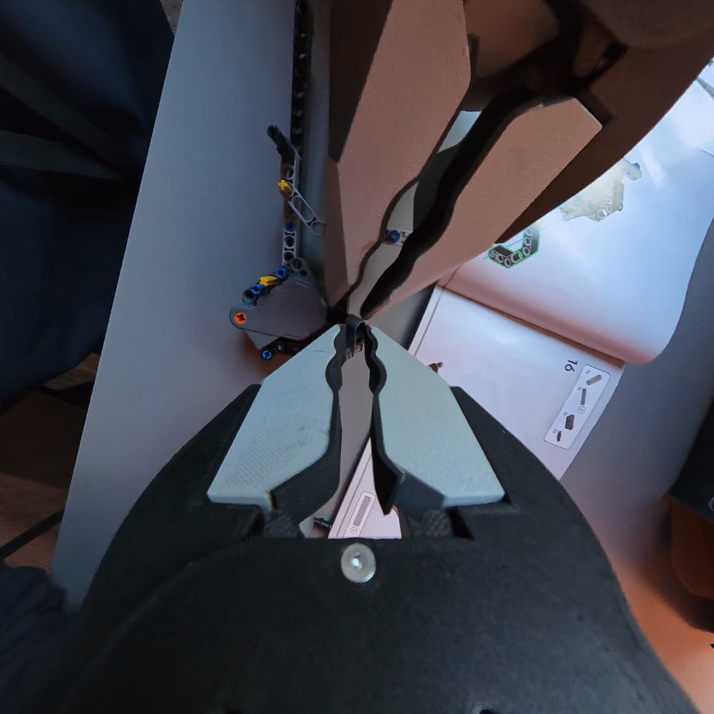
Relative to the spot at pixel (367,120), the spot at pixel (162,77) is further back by 13.5 cm.
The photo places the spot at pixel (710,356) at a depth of 18.5 cm.
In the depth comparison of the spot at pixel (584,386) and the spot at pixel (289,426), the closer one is the spot at pixel (289,426).
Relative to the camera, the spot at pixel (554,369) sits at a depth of 18.8 cm.
